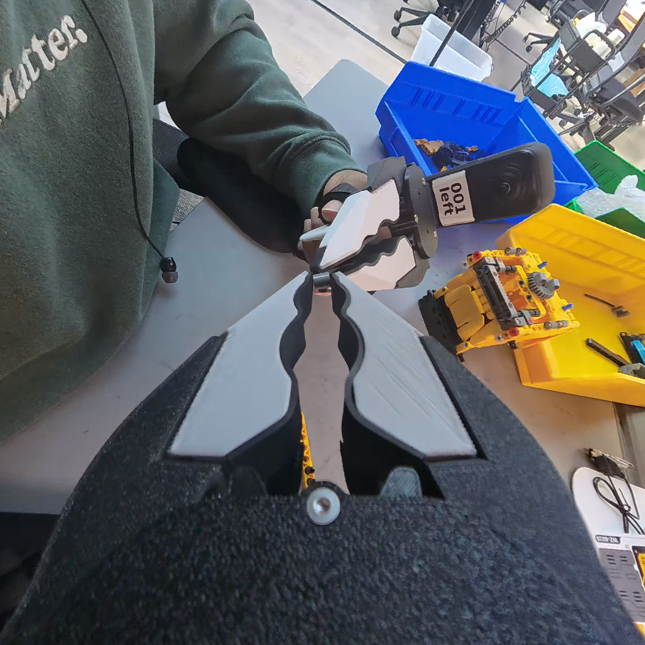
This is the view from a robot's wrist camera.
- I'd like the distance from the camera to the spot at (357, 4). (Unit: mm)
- 2481 millimetres
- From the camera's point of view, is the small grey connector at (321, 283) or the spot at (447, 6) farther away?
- the spot at (447, 6)
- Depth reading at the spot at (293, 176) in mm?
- 288 millimetres
